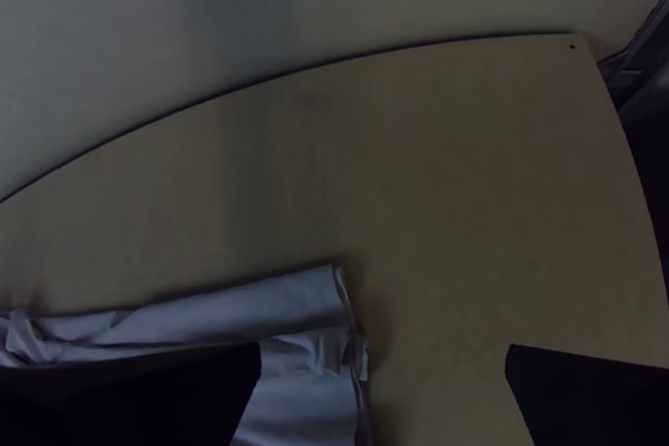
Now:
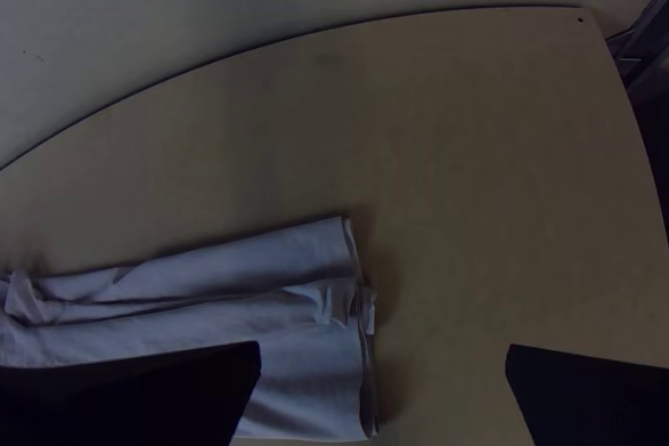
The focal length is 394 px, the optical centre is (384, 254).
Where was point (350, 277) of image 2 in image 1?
[342, 326]
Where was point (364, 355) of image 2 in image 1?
[358, 400]
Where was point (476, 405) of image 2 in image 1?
[471, 445]
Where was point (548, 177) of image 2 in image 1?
[541, 216]
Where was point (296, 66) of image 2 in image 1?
[284, 107]
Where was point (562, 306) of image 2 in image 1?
[556, 345]
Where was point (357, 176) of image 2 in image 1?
[347, 221]
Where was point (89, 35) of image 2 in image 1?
[76, 78]
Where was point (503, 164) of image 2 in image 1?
[494, 205]
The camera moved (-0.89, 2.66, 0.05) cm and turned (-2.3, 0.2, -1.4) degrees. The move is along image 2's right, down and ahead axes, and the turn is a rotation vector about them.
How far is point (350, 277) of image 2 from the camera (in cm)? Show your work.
Same point in image 1: (342, 326)
Lens distortion: small
Without the rotation = (342, 326) rotated by (2.3, -0.2, 1.4) degrees = (339, 309)
Shift in y = 309 − 277 = 32 px
Pixels from centre = 309 − 254 = 55 px
Depth = (focal length × move down − pixels from centre × move ahead) / shift = (394 × 2.66 − 55 × 0.05) / 32 = (1048.04 − 2.75) / 32 = 1045.29 / 32 = 32.7 cm
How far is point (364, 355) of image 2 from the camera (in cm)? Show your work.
Same point in image 1: (358, 400)
Lens distortion: too large to triangulate
Depth ≈ 33.5 cm
